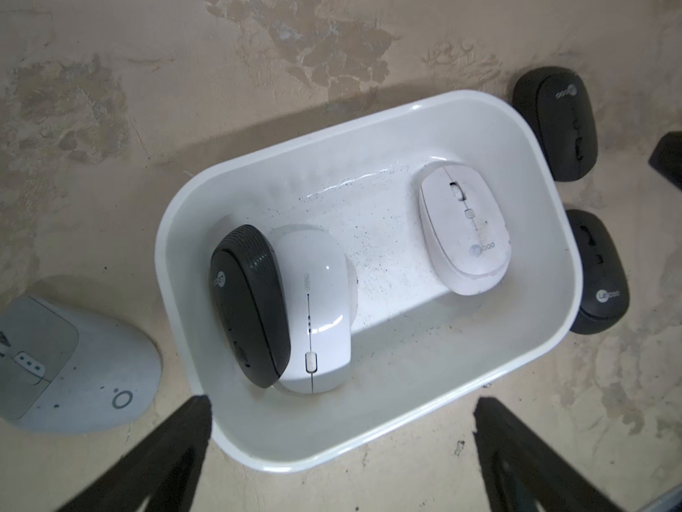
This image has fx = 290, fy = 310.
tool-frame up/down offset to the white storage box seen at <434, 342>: Down: 7.7cm.
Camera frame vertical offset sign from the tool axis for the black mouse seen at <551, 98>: Up.
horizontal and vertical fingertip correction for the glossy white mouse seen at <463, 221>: Right: 8.8cm, up: 0.8cm.
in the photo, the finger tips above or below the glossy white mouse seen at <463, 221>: Below.
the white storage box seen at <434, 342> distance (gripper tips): 15.2cm.
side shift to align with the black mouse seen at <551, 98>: Right: 17.2cm.
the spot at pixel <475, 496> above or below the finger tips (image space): Below.
